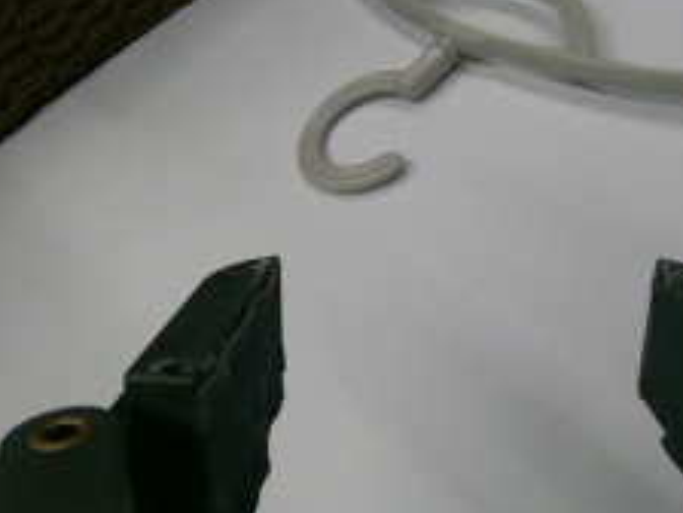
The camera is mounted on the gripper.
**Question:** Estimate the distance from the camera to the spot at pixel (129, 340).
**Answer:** 26.8 cm

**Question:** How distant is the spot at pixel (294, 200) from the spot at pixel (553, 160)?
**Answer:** 10.6 cm

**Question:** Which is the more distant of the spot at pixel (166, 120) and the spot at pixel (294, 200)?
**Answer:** the spot at pixel (166, 120)

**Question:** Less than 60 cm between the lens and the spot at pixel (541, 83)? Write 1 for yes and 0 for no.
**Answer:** 1

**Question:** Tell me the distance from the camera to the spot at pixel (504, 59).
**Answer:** 26.7 cm

